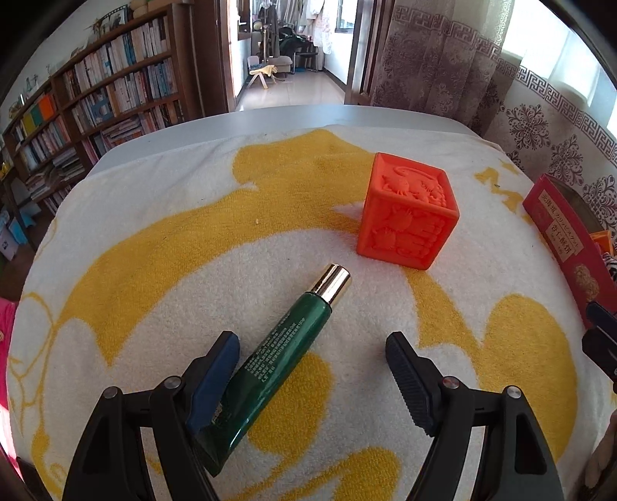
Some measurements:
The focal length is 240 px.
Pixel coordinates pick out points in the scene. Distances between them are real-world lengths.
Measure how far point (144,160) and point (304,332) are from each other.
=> About 0.305 meters.
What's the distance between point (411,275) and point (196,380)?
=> About 0.138 meters.
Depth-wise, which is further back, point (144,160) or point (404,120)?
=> Point (404,120).
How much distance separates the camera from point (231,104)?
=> About 1.123 meters.
